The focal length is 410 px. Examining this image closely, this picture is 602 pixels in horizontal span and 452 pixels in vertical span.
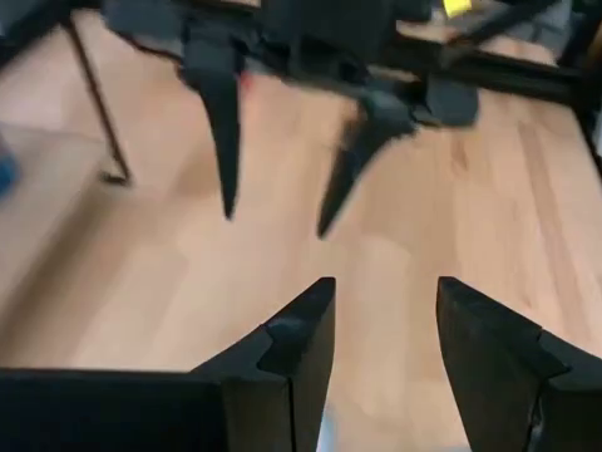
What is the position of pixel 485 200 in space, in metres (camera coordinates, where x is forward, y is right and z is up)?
(0.422, 0.201, 0.028)

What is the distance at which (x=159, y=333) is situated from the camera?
314 mm

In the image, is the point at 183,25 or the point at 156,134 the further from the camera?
the point at 156,134

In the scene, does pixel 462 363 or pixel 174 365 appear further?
pixel 174 365

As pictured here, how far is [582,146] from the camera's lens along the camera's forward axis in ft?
1.629

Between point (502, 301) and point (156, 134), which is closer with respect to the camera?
point (502, 301)

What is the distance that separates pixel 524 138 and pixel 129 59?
0.513m

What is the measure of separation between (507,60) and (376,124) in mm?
496

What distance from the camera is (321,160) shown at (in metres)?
0.445

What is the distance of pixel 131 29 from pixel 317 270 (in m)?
0.231

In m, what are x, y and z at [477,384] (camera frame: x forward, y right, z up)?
(0.076, 0.035, -0.031)

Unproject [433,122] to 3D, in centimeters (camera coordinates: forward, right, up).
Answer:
(20.3, 6.8, 5.3)

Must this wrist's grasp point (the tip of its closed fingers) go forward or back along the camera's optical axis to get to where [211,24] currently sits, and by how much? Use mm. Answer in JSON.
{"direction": "forward", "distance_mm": 78}

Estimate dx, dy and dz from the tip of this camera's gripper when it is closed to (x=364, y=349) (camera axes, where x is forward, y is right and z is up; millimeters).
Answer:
(205, 28, -76)

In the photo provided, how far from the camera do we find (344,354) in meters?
0.309

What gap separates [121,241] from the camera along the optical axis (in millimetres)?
363

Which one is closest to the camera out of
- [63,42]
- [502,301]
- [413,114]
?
[413,114]

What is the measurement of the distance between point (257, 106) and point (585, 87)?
46.2 centimetres

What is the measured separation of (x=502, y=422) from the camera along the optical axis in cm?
6.7

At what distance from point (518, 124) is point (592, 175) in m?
0.112

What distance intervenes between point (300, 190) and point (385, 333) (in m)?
0.168

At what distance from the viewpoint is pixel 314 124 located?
1.580ft

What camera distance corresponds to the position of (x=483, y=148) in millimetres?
478

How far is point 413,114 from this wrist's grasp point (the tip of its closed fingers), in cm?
13.1

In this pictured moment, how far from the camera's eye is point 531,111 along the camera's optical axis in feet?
1.765

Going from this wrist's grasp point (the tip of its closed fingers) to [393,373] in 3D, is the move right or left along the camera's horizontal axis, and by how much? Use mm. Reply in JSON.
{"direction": "right", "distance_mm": 48}

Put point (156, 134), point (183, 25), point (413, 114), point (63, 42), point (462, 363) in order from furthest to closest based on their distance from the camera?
point (63, 42)
point (156, 134)
point (413, 114)
point (183, 25)
point (462, 363)
